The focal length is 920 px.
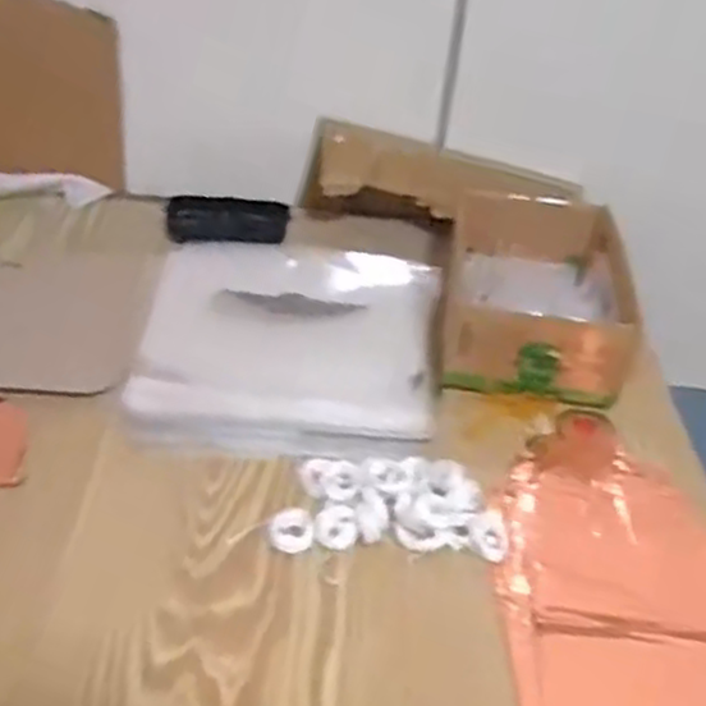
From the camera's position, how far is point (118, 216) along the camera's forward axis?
2.683ft

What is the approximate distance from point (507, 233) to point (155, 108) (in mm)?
346

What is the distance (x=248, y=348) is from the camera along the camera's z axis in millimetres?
669

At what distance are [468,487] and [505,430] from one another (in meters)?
0.087

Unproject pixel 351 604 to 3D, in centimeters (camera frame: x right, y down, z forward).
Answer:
(-0.2, 14.0, 51.1)

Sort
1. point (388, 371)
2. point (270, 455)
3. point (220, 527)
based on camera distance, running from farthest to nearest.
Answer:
point (388, 371) → point (270, 455) → point (220, 527)

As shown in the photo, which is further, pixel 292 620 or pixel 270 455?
pixel 270 455

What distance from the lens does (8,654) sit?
46.6 centimetres

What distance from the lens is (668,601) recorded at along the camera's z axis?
1.723 ft

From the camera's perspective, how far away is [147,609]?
49.6 cm

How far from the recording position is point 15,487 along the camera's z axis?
0.558 m

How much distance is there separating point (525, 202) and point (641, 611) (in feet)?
1.239

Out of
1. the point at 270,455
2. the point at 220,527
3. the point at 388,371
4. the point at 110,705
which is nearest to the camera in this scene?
the point at 110,705

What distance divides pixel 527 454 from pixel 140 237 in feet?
1.282

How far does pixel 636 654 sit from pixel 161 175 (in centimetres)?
60.5

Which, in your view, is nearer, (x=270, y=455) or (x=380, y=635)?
(x=380, y=635)

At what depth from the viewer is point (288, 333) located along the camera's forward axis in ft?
2.264

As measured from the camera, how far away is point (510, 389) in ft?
2.170

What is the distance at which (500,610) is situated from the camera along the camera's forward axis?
514 millimetres

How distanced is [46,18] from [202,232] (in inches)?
9.20

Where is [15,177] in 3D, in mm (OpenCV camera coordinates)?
(-314, -164, 831)

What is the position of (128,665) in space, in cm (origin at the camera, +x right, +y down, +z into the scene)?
(-11.6, 16.1, 46.5)

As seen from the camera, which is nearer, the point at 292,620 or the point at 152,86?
the point at 292,620
